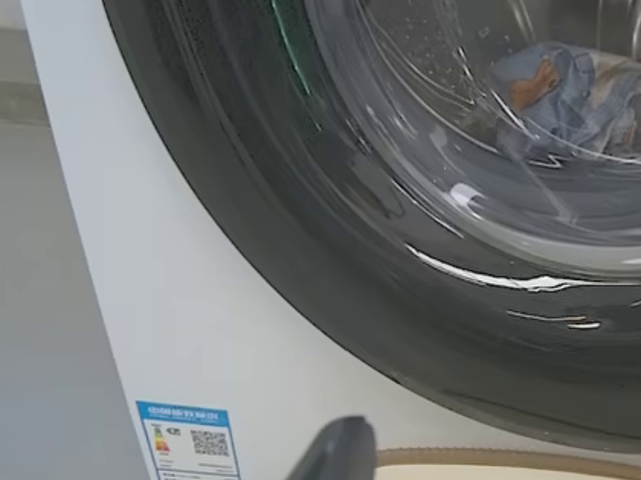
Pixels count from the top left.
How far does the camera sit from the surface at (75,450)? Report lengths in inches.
28.0

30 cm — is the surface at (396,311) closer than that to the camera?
Nope

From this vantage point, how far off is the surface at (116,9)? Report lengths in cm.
40.3

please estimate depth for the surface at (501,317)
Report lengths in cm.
41.2

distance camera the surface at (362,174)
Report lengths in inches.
16.6

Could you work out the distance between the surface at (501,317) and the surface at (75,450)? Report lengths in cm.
45.0

